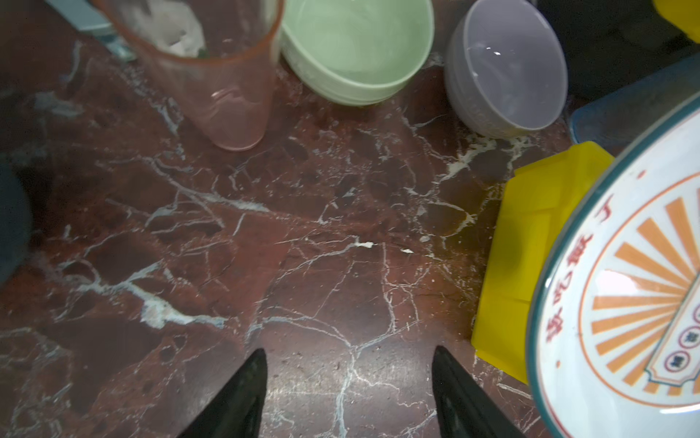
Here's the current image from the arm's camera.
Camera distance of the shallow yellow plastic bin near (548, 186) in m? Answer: 0.274 m
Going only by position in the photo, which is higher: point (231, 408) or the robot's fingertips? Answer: the robot's fingertips
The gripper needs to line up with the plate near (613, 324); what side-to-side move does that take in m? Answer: 0.132 m right
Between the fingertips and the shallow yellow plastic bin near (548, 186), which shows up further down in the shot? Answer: the fingertips
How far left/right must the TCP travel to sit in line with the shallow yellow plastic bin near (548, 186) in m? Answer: 0.224 m right
